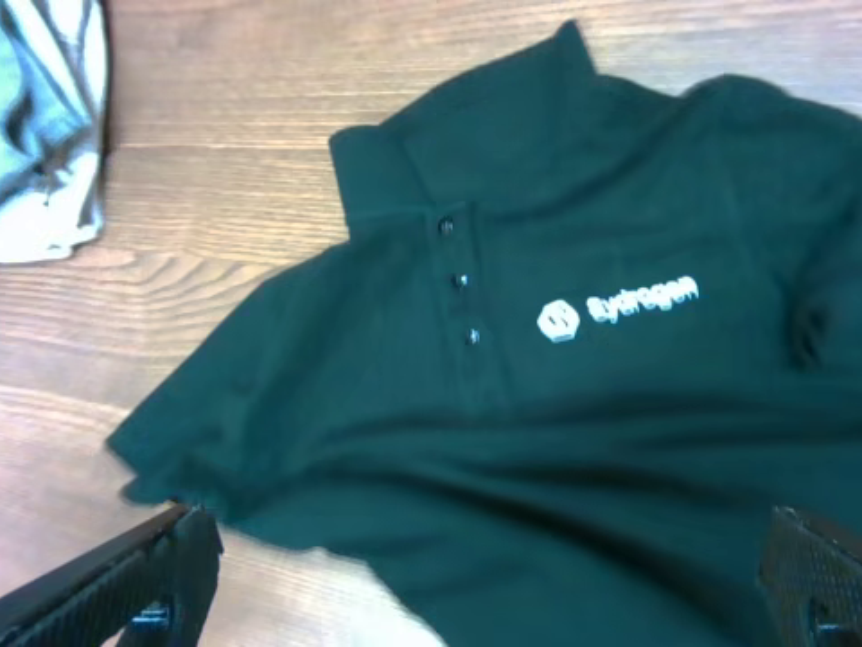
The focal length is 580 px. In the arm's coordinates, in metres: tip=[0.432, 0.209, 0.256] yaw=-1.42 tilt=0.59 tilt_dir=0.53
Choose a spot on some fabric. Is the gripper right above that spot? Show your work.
Fabric: pixel (516, 403)
Spot straight below the gripper: (595, 432)
Offset right in the picture ~ -0.047 m
Offset up in the picture ~ 0.016 m
Picture right, in the arm's axes = (cos(yaw), sin(yaw)) = (cos(-1.42), sin(-1.42)) = (0.150, -0.989)
Picture up, in the arm's axes = (-sin(yaw), cos(yaw)) = (0.989, 0.150)
Move = offset right * picture right + offset up * picture up = -0.047 * (0.150, -0.989) + 0.016 * (0.989, 0.150) = (0.009, 0.049) m
Goal = tip + move = (0.432, 0.209) + (0.009, 0.049) = (0.441, 0.258) m
Length of the move = sqrt(0.009**2 + 0.049**2) = 0.050 m
Lined up (within 0.02 m)? 0.050 >= 0.02, so no
